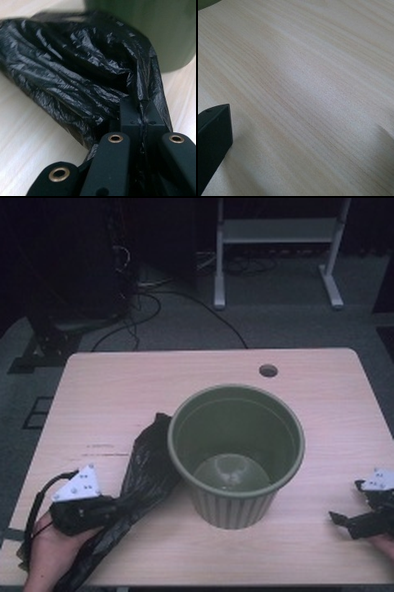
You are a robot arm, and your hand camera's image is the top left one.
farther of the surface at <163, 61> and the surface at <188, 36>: the surface at <163, 61>
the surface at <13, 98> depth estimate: 0.21 metres
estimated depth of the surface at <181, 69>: 0.22 metres
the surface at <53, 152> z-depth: 0.17 metres
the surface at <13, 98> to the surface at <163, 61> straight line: 0.18 metres
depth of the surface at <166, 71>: 0.22 metres
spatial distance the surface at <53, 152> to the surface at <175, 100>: 0.14 metres
